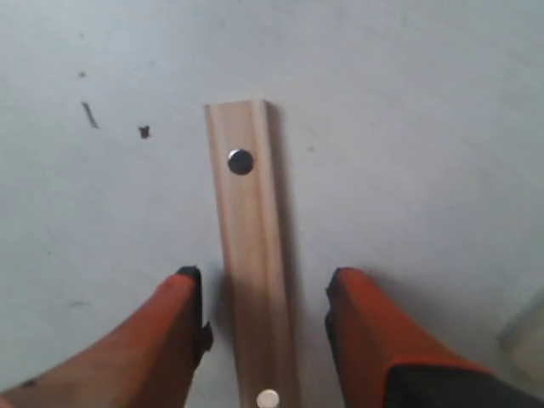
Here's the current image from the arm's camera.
(1) At which pixel can you see a loose stick, and how far away, in cm? If it isn't there, say 'n/a'.
Solution: (245, 193), 11.5 cm
